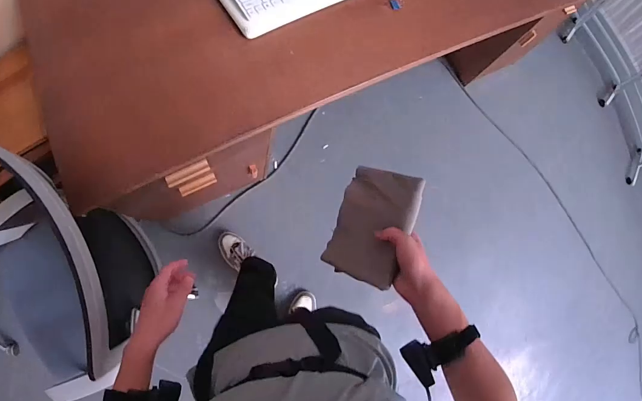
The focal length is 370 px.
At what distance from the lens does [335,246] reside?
60.2 centimetres

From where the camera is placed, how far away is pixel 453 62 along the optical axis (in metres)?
1.662

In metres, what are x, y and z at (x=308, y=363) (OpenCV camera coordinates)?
(-0.007, 0.208, 0.447)

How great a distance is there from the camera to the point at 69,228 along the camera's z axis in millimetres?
464

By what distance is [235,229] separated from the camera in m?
1.425

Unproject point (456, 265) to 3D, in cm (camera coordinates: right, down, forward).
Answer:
(58.0, 26.7, 147.4)

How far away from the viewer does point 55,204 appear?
18.28 inches

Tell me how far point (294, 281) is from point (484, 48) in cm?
133.5

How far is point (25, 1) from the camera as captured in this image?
62.9 centimetres

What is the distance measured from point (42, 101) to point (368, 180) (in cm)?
73.2

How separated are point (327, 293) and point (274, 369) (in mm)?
998

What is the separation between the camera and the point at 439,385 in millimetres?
455

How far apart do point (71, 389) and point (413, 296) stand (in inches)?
34.27

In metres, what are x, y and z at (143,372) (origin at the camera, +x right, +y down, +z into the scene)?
(-0.220, 0.233, 0.413)

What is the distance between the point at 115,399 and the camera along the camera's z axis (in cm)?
38.2

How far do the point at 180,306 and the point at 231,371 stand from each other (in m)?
0.119

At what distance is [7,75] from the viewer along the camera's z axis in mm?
862

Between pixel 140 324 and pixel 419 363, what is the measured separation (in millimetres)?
382
